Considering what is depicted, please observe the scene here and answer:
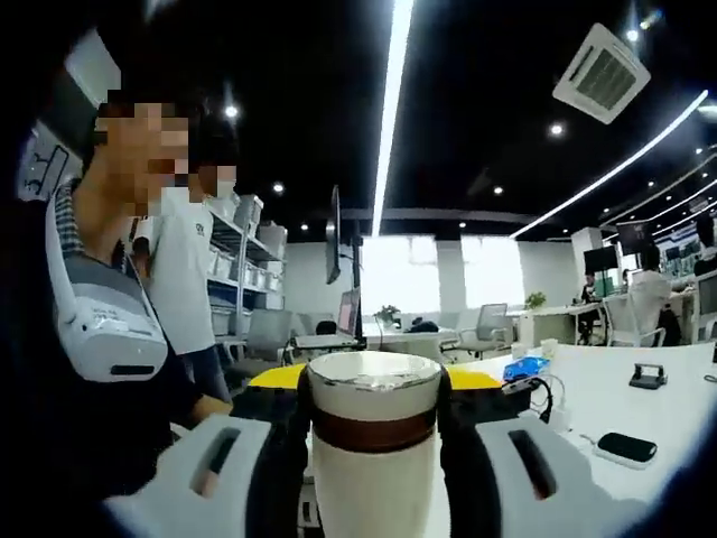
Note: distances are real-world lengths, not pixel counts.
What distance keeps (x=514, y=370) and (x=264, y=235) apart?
3.302 meters

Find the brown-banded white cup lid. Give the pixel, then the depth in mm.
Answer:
[373,409], 78 mm

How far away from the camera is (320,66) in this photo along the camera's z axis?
1541mm

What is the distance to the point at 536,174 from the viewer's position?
284.5cm

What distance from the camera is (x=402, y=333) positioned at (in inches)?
88.76

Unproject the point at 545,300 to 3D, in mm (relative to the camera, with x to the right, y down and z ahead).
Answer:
(3068, 642, 3265)

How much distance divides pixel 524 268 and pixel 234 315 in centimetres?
542.6

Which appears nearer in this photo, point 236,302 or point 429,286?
point 236,302

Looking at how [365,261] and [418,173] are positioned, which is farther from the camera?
[365,261]

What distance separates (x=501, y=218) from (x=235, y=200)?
449.7cm

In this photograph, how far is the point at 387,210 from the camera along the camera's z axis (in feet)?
13.792

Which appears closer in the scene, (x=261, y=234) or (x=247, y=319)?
(x=247, y=319)

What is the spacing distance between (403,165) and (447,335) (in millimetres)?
2268

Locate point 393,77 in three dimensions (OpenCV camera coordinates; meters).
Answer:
(0.197, -1.484, 1.451)

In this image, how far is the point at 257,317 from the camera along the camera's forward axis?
78.76 inches

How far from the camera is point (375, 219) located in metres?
3.990

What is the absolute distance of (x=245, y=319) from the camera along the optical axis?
6.926 ft

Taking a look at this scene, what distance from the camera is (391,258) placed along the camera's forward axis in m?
4.959
